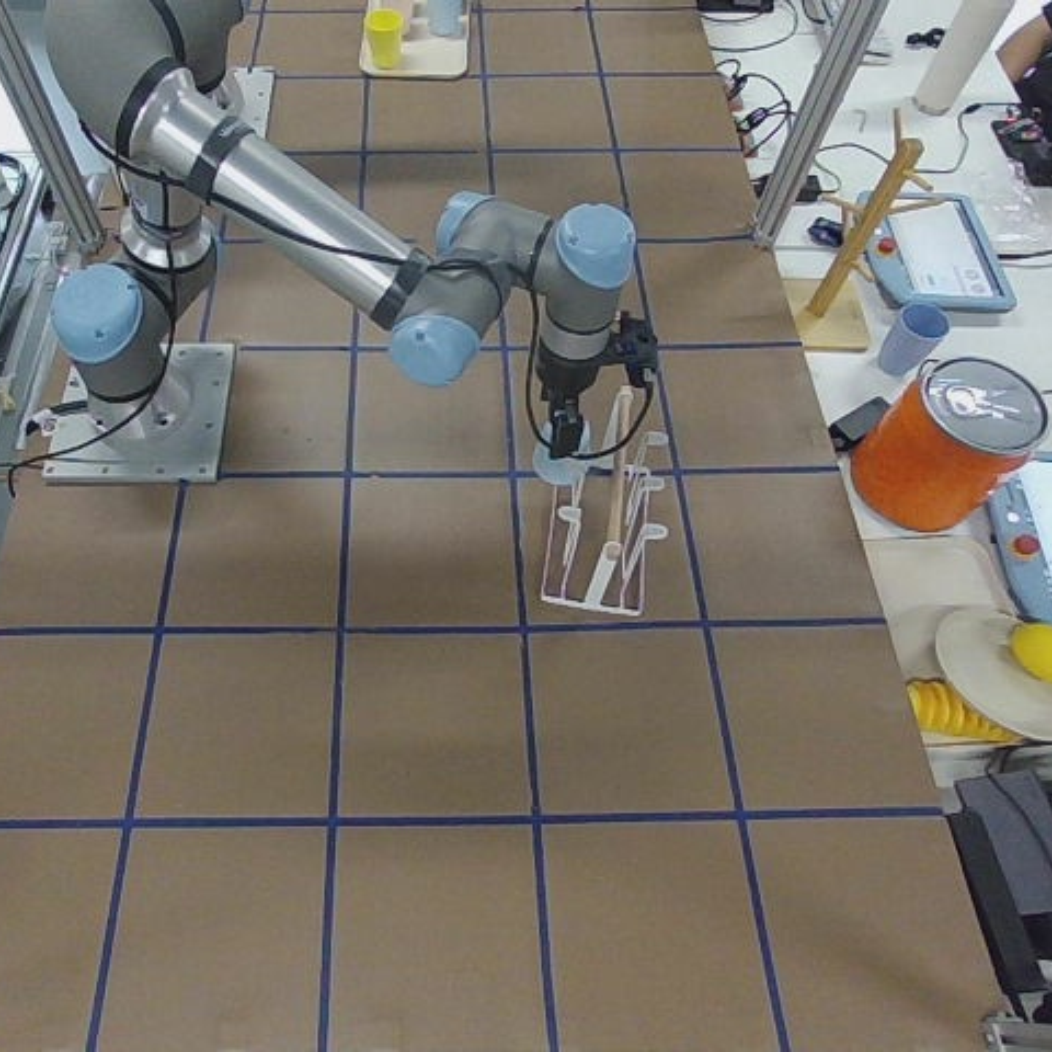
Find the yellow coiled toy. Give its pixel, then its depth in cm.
(936, 709), 104.1 cm
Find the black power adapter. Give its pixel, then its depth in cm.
(840, 435), 126.1 cm
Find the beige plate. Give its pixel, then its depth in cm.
(980, 665), 107.1 cm
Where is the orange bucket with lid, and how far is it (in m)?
(932, 448), 1.078 m
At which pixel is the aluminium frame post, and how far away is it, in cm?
(849, 42), 110.0 cm
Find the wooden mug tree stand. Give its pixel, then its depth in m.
(833, 299), 1.419 m
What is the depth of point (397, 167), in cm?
151.2
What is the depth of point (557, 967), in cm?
86.8
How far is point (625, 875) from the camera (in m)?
0.913
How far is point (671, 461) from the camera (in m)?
1.186
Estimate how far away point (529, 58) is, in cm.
168.8
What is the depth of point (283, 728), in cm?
100.0
